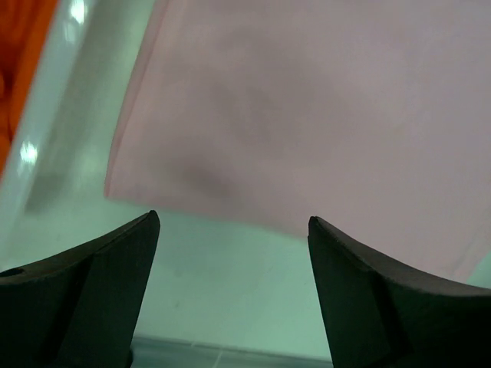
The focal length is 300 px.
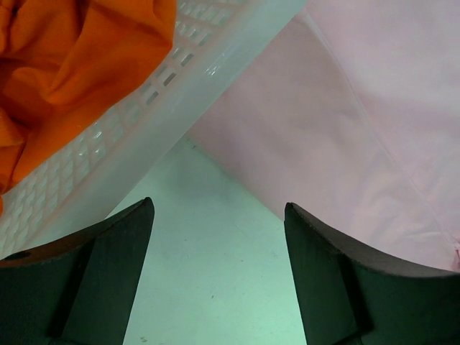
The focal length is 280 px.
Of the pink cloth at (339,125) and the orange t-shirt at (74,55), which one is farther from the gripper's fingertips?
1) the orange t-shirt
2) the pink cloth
2
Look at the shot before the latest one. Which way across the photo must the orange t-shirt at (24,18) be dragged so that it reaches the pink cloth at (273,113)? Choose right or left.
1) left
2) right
2
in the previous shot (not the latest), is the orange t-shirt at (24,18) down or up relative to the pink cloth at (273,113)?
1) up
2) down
1
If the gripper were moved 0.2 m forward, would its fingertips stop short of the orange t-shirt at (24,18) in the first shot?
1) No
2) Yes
1
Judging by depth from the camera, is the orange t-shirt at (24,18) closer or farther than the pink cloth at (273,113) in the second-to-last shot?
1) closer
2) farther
1
